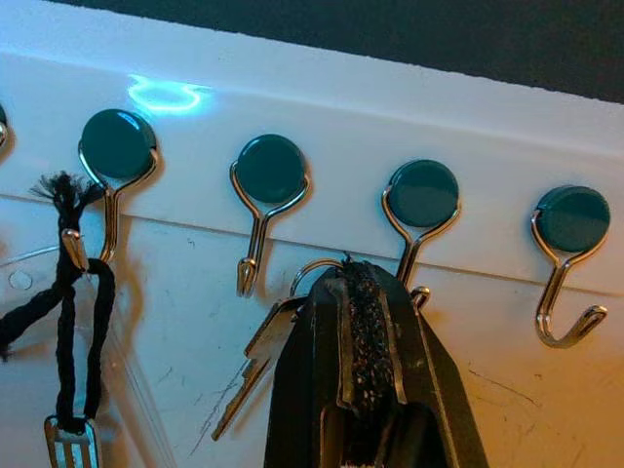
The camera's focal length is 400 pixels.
Prompt: Pixel <405, 445> is how far from the camera?
Response: It's 6.7 centimetres away.

Prompt: Depth to pixel <221, 230>, please.
Response: The camera is 11.0 centimetres from pixel <221, 230>.

Prompt: Which is farther out, pixel <400, 418> or pixel <388, 131>?
Response: My answer is pixel <388, 131>.

Prompt: How far do you reckon pixel <500, 89> is from pixel <536, 319>?
Response: About 6.5 centimetres, straight-line.

